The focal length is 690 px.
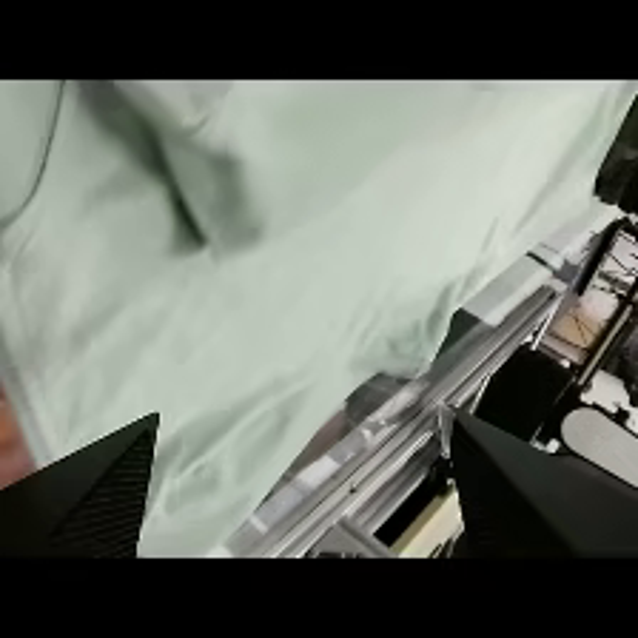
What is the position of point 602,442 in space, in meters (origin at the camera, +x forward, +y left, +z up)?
(0.747, -0.333, -0.123)

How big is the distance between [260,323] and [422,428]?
41.6 cm

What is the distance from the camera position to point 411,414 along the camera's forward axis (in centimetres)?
65.4

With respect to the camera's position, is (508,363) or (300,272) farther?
(508,363)

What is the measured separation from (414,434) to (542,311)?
34.1 cm

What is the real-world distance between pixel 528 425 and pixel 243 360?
22.77 inches

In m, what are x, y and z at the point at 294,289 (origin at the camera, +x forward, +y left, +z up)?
(0.306, 0.001, 0.018)

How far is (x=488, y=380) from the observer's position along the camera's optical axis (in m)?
0.80

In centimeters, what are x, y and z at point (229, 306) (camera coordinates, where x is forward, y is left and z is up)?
(27.4, 2.7, 1.0)

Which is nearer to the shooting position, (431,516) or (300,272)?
(300,272)

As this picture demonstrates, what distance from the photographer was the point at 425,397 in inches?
26.26

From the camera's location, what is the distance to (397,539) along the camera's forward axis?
0.88m

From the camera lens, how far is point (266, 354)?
321mm

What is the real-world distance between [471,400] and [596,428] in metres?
0.14

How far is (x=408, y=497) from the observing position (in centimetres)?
83.3

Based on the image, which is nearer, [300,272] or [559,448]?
[300,272]

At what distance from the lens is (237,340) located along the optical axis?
11.55 inches

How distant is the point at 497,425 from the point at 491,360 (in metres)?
0.10

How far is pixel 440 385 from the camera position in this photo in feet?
2.26

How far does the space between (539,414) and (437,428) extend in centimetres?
16.2

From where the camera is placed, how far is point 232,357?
0.976 feet
